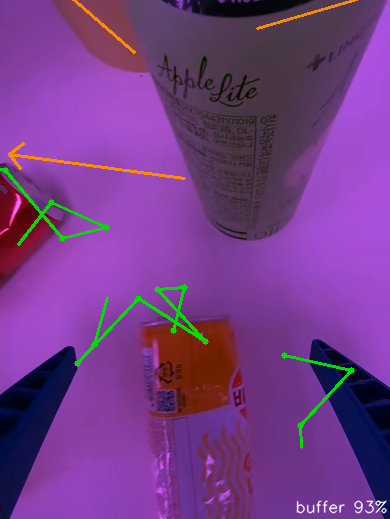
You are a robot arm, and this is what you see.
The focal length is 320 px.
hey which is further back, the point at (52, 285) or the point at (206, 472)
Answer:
point at (52, 285)
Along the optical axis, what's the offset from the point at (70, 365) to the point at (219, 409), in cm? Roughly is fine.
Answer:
2
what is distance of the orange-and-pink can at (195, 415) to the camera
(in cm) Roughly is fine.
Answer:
15
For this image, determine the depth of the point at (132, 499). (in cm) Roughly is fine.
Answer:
19
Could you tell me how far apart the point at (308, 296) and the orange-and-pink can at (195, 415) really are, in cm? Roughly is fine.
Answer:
10
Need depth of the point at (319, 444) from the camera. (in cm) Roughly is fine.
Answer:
18
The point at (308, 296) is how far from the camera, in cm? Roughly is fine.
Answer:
20
